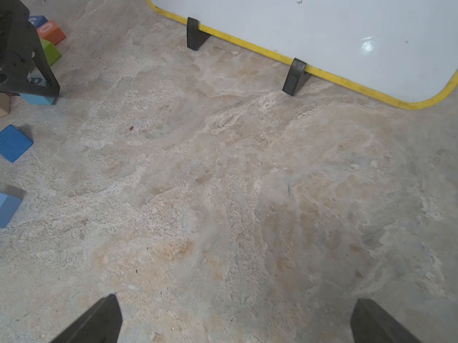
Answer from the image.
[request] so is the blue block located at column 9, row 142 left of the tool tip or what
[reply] yep
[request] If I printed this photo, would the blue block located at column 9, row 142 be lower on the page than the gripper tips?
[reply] Nope.
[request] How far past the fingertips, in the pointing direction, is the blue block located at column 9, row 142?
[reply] 0.194 meters forward.
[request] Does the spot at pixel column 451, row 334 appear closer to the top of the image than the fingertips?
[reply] Nope.
